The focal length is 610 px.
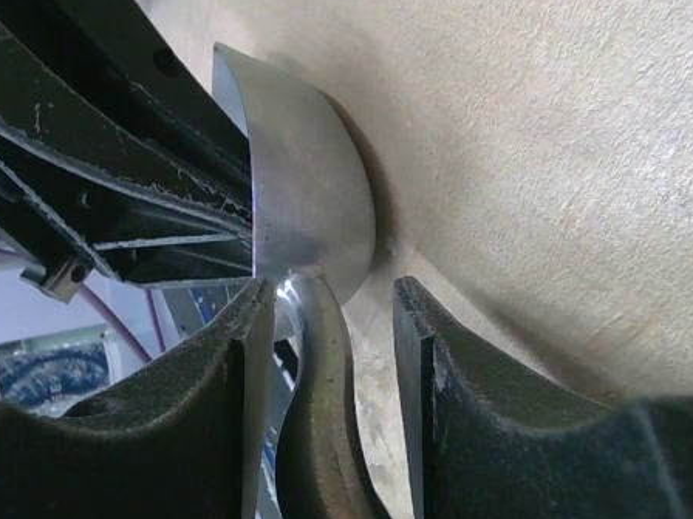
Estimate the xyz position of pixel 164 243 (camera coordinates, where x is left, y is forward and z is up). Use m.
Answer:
(0.055, 0.183, 0.005)

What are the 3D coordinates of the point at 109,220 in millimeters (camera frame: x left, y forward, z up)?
(74, 186, 12)

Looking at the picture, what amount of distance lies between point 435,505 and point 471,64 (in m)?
0.11

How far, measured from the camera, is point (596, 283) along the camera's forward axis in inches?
4.95

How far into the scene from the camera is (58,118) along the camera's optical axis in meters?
0.15

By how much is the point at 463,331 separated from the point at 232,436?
44mm

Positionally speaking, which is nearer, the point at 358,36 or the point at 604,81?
the point at 604,81

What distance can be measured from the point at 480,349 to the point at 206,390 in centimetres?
4.3

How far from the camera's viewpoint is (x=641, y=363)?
0.392ft

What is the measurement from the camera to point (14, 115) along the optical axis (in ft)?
0.46

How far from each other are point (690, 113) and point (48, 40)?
0.15 m

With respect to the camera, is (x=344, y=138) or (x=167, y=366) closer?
(x=167, y=366)

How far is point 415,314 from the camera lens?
115 mm

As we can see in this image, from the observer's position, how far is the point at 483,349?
99 millimetres

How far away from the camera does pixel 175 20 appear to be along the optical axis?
0.39 meters

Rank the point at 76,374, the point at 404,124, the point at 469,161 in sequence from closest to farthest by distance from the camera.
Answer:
the point at 469,161 < the point at 404,124 < the point at 76,374

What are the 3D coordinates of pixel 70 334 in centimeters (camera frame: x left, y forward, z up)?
(46.6, 102.1, -12.6)

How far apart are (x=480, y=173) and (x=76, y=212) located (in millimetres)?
117

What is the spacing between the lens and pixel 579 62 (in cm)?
11.9

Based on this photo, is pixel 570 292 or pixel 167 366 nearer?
pixel 167 366

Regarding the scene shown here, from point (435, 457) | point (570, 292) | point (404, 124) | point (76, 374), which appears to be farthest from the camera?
point (76, 374)

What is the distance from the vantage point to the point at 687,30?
0.326 ft

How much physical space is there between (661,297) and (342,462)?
0.07 meters
